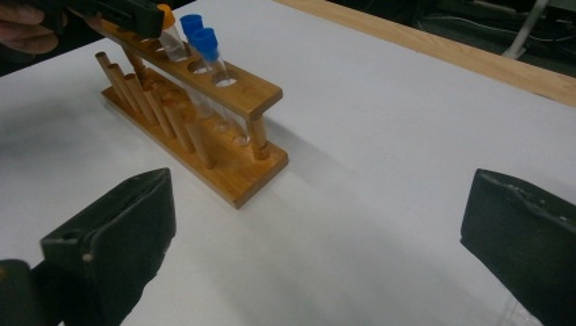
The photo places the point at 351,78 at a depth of 365 mm.
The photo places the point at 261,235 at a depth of 235 mm.
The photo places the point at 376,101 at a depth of 334 mm.
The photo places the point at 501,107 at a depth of 315 mm.
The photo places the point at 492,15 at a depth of 1676 mm.
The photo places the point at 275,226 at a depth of 240 mm.
